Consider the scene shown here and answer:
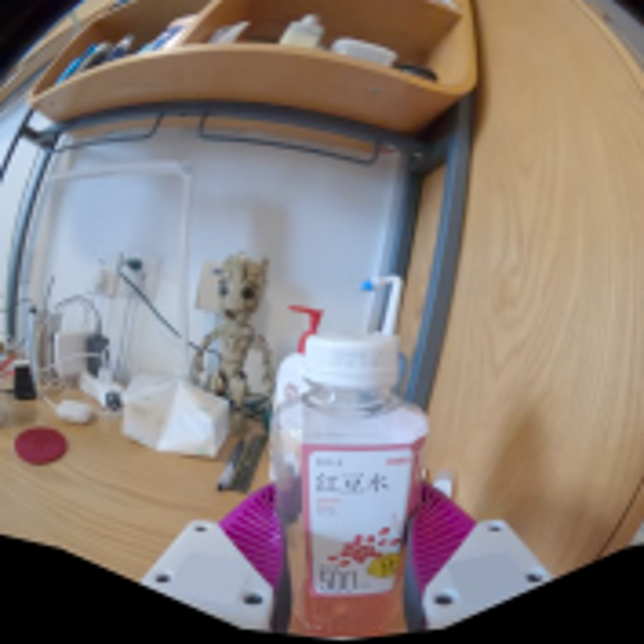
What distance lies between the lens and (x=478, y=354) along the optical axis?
315mm

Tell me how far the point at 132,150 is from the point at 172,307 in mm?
353

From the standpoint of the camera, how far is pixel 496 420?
10.41 inches

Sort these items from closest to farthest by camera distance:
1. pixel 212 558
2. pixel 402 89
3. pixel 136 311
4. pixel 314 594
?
1. pixel 212 558
2. pixel 314 594
3. pixel 402 89
4. pixel 136 311

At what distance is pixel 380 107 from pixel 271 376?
422 mm

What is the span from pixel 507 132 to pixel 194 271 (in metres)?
0.53

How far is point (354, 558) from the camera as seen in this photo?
94 millimetres

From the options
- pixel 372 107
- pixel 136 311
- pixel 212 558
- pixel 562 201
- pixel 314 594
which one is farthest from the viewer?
pixel 136 311

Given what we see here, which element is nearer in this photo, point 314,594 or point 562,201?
point 314,594

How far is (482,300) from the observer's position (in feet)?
1.06

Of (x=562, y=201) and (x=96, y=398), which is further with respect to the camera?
(x=96, y=398)

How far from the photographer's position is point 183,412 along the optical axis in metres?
0.34

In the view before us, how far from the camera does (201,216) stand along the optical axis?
1.734 ft

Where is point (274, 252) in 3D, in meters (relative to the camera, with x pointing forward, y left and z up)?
(0.555, 0.085, 0.124)

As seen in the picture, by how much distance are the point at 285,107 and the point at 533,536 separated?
23.94 inches

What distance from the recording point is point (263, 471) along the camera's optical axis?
0.34 meters

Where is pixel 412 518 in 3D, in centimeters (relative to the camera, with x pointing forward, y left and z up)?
(9.8, -3.3, -7.2)

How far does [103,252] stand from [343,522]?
24.87 inches

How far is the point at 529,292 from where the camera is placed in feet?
0.82

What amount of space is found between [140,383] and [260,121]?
48.0cm

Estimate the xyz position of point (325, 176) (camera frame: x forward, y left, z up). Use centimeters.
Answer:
(55.3, -0.3, 27.3)

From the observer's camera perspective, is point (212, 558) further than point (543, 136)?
No

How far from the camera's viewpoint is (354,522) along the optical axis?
0.09 meters
